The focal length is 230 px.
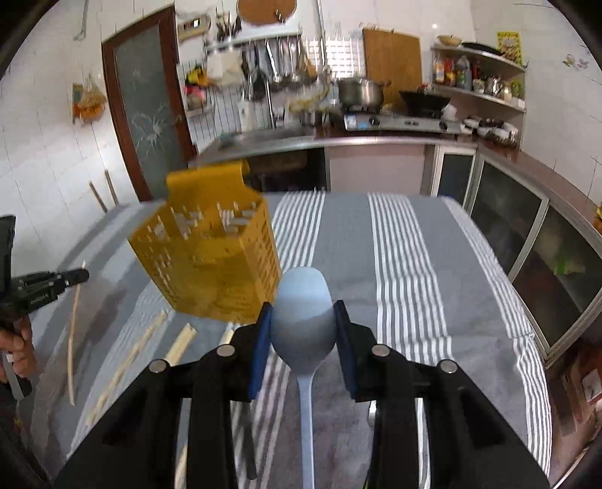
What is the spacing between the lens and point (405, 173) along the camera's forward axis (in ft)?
3.506

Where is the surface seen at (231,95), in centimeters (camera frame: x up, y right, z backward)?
(94.9, -43.4, -117.5)

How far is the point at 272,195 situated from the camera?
488 millimetres

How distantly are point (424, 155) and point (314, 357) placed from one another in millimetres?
1228

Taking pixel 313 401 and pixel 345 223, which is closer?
pixel 313 401

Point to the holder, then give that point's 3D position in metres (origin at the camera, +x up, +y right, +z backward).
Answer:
(211, 248), at (-0.001, -0.076, -0.184)

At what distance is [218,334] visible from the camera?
245 mm

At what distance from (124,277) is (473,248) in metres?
0.602

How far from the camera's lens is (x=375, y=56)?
1.035 meters

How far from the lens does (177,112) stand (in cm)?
118.3

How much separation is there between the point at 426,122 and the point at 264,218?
112.3 cm

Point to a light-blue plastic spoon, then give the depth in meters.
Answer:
[303, 312], 0.109 meters

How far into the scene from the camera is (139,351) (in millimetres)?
222

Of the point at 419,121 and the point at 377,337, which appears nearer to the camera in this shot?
the point at 377,337

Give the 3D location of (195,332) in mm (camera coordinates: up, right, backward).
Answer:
(-104, -130, -248)

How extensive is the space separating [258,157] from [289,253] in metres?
0.785

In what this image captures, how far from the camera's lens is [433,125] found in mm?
916

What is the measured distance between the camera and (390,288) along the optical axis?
0.268 metres
